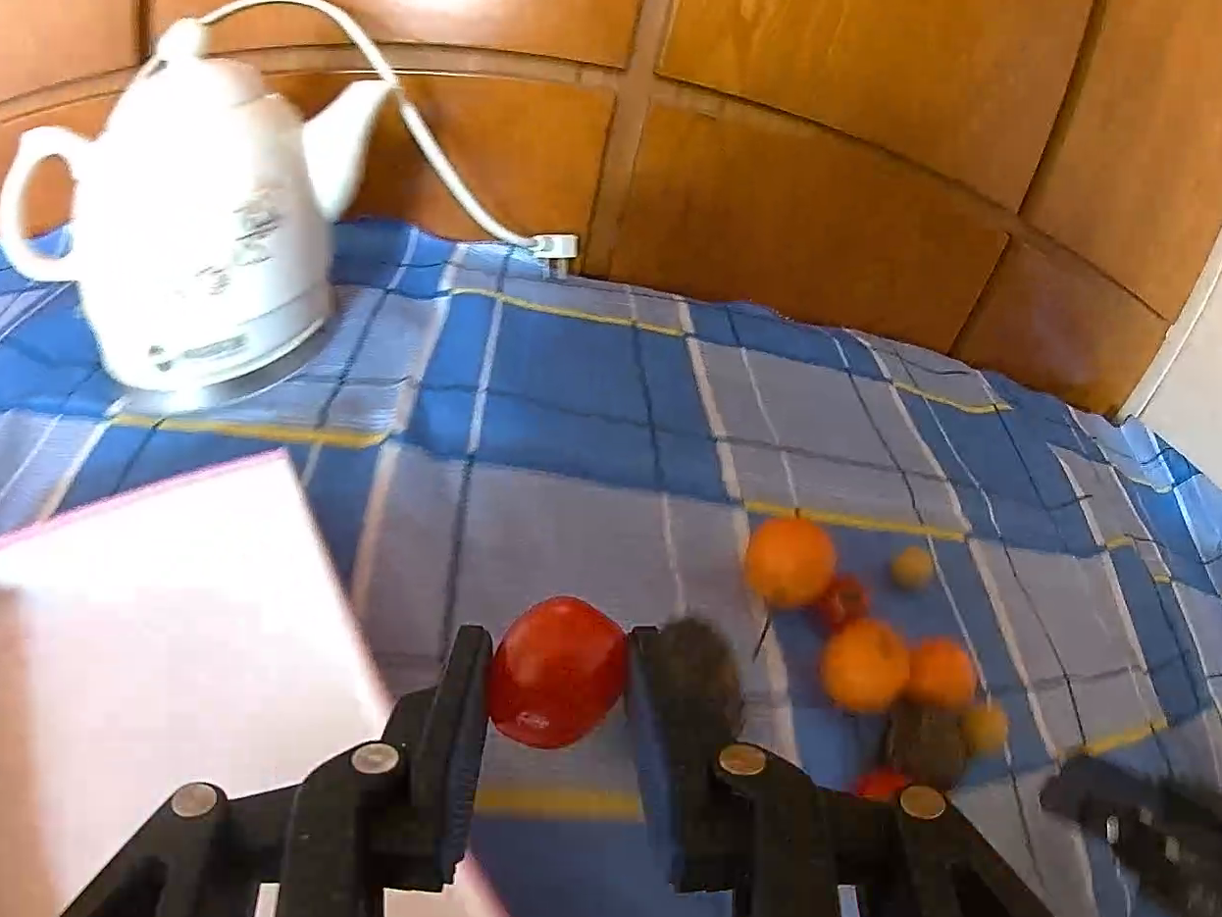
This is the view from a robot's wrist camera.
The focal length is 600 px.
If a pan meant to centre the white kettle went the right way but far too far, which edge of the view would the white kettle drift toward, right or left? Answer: right
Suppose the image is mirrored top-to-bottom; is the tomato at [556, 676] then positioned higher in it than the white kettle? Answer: yes
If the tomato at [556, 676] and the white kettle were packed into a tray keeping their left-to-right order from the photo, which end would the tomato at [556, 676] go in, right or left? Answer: right
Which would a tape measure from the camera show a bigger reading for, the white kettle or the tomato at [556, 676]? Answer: the white kettle
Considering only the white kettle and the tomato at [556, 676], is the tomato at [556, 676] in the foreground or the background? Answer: the foreground
